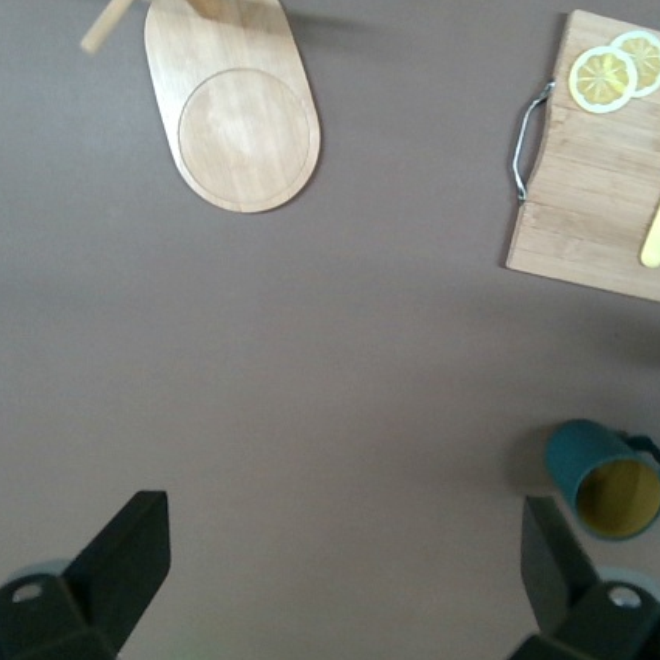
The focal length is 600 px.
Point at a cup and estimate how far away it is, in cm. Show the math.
Position in the image: (608, 481)
Edge pixels: (556, 433), (657, 516)
Size in pixels = √((657 − 556)² + (516 − 433)²) = 131 px
True size ≈ 11.5 cm
Depth = focal length × true size ÷ size in pixels = 600 × 11.5 ÷ 131 = 52.7 cm
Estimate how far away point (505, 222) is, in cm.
57.7
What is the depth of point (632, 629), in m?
0.096
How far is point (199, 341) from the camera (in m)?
0.584
